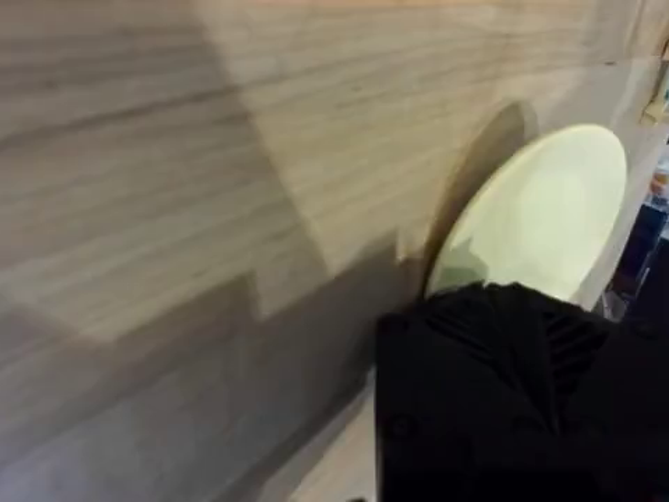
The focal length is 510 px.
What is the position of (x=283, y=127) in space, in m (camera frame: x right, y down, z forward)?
(-0.010, -0.023, 0.098)

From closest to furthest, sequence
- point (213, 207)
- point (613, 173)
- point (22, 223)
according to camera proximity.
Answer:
point (22, 223), point (213, 207), point (613, 173)

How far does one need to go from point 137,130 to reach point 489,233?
0.14 meters

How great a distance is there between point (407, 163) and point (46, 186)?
96 millimetres

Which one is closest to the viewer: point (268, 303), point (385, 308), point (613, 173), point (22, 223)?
point (22, 223)

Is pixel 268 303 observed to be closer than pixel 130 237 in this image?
No

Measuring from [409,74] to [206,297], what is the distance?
7.4cm

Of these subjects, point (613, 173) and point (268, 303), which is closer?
point (268, 303)

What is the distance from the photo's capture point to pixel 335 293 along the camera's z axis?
136mm

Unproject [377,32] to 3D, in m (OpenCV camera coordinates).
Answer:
(0.009, -0.047, 0.110)

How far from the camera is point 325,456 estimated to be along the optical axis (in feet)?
0.56

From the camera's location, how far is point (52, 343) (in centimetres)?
7.6

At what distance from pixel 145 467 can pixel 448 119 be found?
4.72 inches

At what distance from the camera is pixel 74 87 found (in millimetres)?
65

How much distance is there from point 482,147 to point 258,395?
11.1cm

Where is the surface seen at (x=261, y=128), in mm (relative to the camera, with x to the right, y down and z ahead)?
(-13, -22, 93)

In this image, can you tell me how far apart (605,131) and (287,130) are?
0.14 metres

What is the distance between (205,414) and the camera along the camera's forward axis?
0.362 feet

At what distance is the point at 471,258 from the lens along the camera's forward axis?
0.616 ft

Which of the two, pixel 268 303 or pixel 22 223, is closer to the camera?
pixel 22 223

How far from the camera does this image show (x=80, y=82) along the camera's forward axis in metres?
0.07

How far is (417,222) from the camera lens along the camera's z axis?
163mm

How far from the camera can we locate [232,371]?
0.11m
